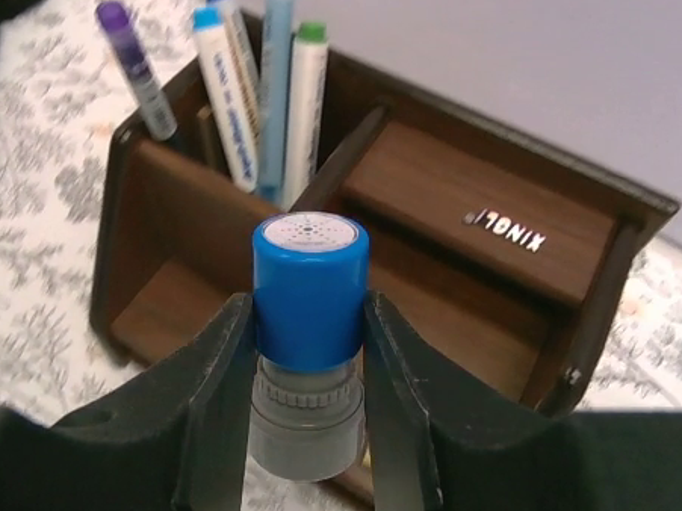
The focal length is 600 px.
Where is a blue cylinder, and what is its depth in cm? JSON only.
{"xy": [309, 254], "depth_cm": 12.8}
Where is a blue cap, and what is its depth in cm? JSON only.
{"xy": [204, 17], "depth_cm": 23.1}
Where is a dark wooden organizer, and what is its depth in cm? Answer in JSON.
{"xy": [413, 164], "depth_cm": 22.8}
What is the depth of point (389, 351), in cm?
10.4
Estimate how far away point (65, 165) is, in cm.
38.6
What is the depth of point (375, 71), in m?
0.233
